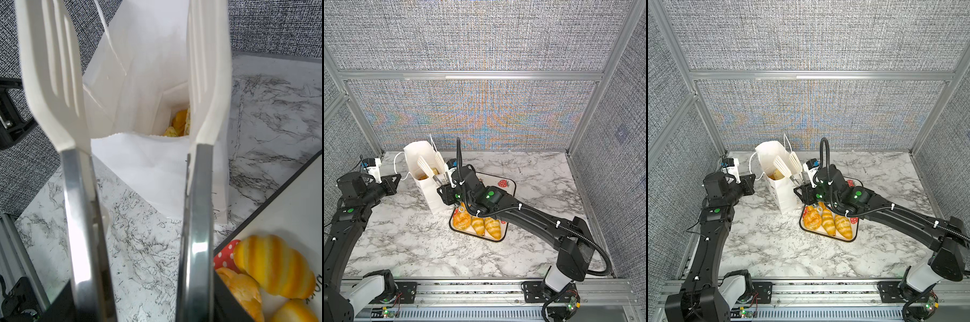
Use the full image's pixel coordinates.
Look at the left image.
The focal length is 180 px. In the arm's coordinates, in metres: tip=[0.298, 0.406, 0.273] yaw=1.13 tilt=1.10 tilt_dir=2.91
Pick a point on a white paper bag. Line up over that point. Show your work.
White paper bag: pixel (148, 167)
Where the gripper would land: (204, 274)
Error right in the picture ≈ -0.012 m
Error up in the picture ≈ 0.073 m
Picture right, in the arm's axes = (cos(yaw), sin(yaw)) = (cos(1.13), sin(1.13)) = (0.427, 0.904)
Picture up, in the arm's axes = (-sin(yaw), cos(yaw)) = (-0.904, 0.427)
Move = error right × picture right + error up × picture up = -0.012 × (0.427, 0.904) + 0.073 × (-0.904, 0.427) = (-0.071, 0.020) m
Target = tip + move = (0.298, 0.406) + (-0.071, 0.020) = (0.227, 0.426) m
Distance to move = √((-0.071)² + 0.020²) = 0.074 m
Lined up before the move (within 0.02 m)? 0.074 ≥ 0.02, so no
